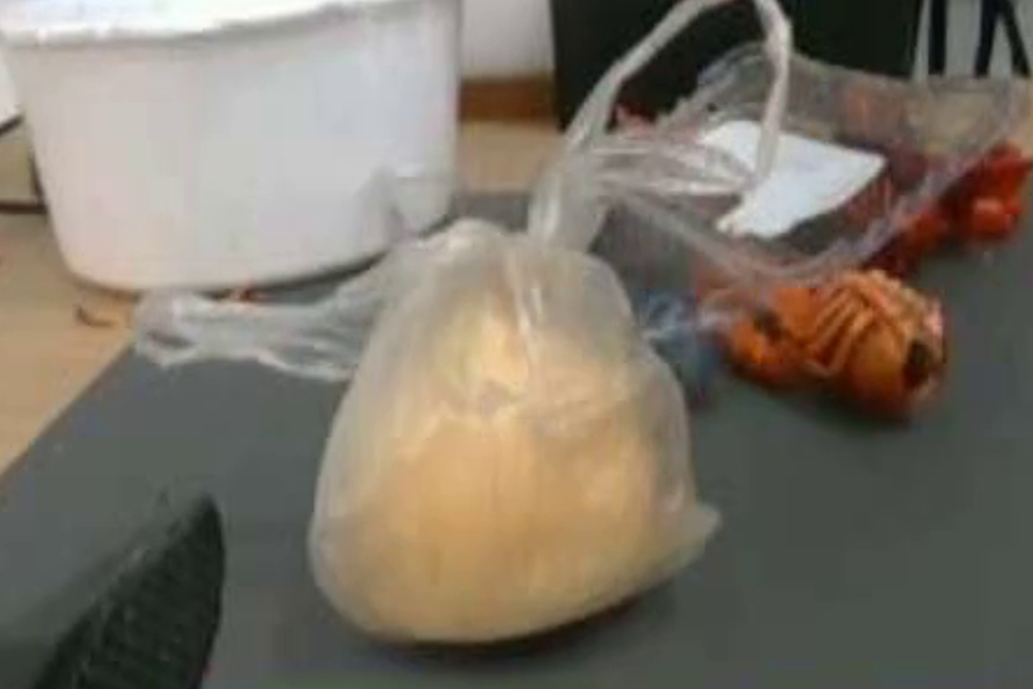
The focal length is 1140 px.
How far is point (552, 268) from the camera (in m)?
0.276
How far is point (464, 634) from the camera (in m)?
0.255
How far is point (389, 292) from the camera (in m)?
0.277
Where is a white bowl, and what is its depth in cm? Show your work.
Location: (240, 129)
Edge pixels: (35, 154), (456, 101)
Span in the image = √((456 - 35)² + (154 - 101)²) = 424 px
Actual span ≈ 18.3 cm
Distance from the camera = focal length · actual span / span in the image = 1140 · 18.3 / 424 = 49.2 cm
